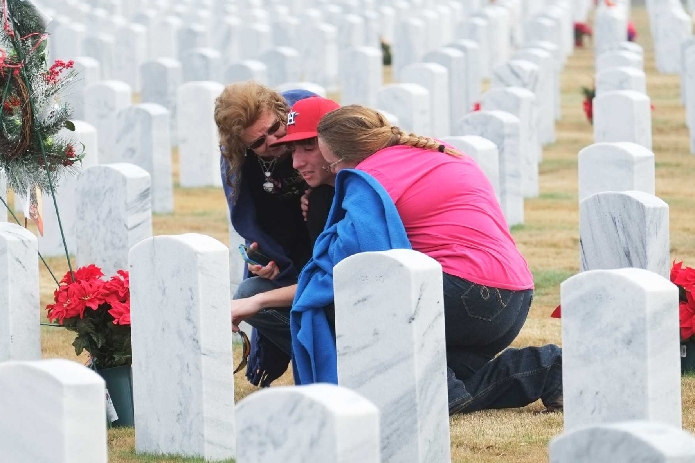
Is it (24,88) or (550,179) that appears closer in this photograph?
(24,88)

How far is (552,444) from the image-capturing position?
4856 millimetres

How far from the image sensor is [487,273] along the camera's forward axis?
7909 millimetres

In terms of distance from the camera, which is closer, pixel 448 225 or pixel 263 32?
pixel 448 225

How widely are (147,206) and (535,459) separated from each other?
3194 mm

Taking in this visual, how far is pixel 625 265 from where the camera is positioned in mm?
8613

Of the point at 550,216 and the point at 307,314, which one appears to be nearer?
the point at 307,314

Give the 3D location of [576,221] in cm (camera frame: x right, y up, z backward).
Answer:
(144, 7, -1550)

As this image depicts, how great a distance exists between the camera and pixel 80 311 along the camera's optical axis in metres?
8.29

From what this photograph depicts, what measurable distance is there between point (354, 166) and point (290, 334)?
2.70 ft

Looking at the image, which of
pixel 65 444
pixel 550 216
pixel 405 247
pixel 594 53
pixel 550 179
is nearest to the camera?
pixel 65 444

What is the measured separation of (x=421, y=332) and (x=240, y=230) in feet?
9.61

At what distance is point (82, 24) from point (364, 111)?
24756 millimetres

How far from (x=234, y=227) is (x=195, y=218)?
687 cm

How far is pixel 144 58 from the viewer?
94.6 feet

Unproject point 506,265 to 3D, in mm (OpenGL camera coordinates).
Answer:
(515, -110, -8014)

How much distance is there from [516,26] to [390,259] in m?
30.5

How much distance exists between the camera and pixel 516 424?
8.17 metres

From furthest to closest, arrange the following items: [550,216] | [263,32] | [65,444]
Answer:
[263,32], [550,216], [65,444]

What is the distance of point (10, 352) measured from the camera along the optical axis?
809 cm

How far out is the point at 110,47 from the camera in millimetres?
27067

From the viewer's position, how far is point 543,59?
21373 mm

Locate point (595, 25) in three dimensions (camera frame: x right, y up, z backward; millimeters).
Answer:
(3426, 2852, -34185)
